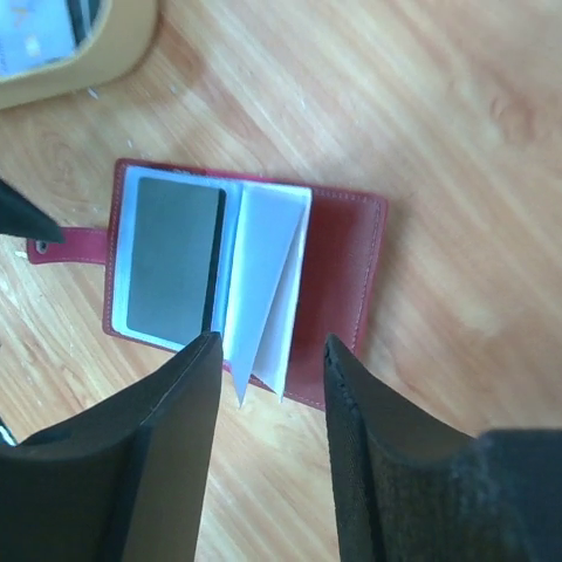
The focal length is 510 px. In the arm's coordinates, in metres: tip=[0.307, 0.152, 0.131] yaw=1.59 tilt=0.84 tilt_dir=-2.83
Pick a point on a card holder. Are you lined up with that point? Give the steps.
Card holder: pixel (294, 260)
Going straight down, the gripper lands at: (337, 306)
Offset right in the image ≈ -0.016 m
Offset up in the image ≈ 0.022 m
Image right, in the arm's axes = (cos(yaw), sin(yaw)) = (cos(1.59), sin(1.59)) = (-0.019, 1.000)
Image up, in the arm's axes = (-sin(yaw), cos(yaw)) = (-1.000, -0.019)
Move = offset right × image right + offset up × image up = -0.016 × (-0.019, 1.000) + 0.022 × (-1.000, -0.019) = (-0.022, -0.016) m
New position = tip + move = (0.307, 0.152) + (-0.022, -0.016) = (0.285, 0.136) m
Distance to move = √((-0.022)² + (-0.016)²) = 0.027 m
Lined up (within 0.02 m)? 0.027 ≥ 0.02, so no
